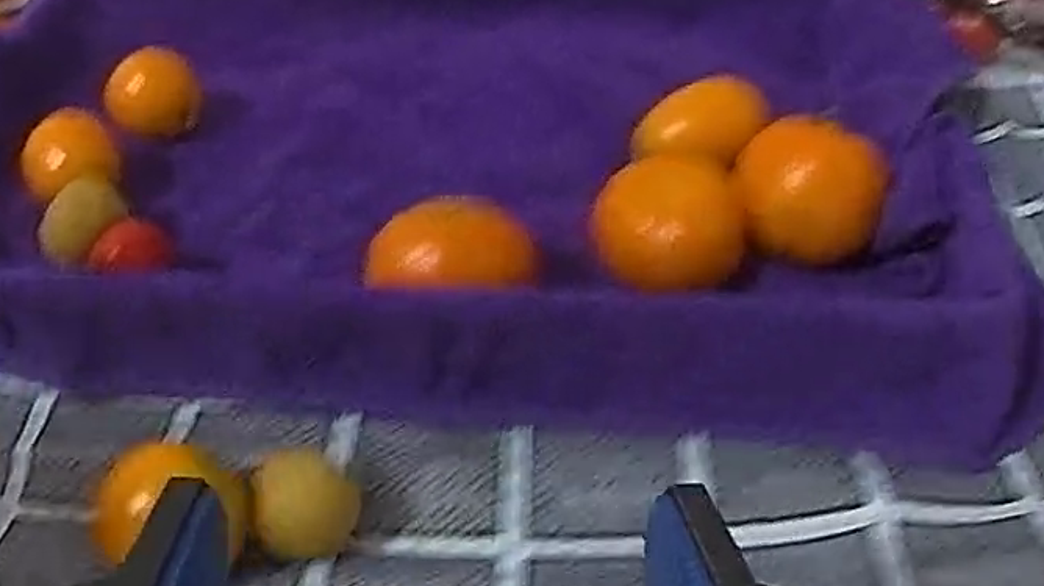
Question: To push the small yellow fruit at (308,503) off the nearer of the photo's left and right edges, which side of it do I poke, right or left?
Answer: Right

Question: Zoomed in at the bottom of this image and scrolling up, which of the orange at (811,186) or the small yellow fruit at (308,503) comes into view first?
Answer: The small yellow fruit

Question: Suppose the image is rotated so its left edge becomes the top edge. Would the small yellow fruit at (308,503) be above or below the orange at (811,186)?
Answer: Above

